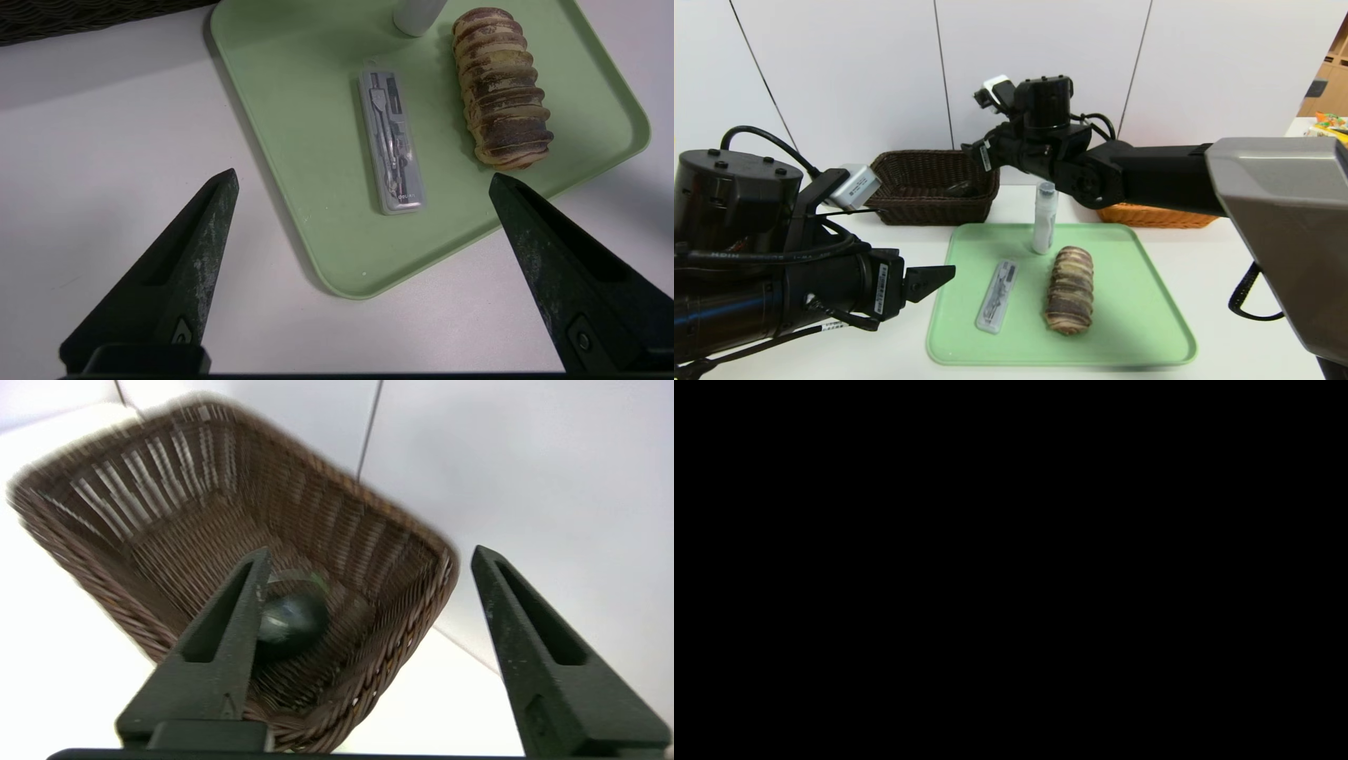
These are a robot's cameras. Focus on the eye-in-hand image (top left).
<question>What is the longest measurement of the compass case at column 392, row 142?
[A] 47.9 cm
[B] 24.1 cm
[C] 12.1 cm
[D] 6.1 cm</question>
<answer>[C] 12.1 cm</answer>
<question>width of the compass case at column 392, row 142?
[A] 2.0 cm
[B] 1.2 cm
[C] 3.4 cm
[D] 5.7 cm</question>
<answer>[C] 3.4 cm</answer>
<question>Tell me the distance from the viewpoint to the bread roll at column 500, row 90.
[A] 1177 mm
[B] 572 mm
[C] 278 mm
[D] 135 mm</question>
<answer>[C] 278 mm</answer>
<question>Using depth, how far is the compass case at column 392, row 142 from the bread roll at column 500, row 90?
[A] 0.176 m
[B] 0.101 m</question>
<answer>[B] 0.101 m</answer>
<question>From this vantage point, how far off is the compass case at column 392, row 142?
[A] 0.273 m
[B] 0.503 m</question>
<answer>[A] 0.273 m</answer>
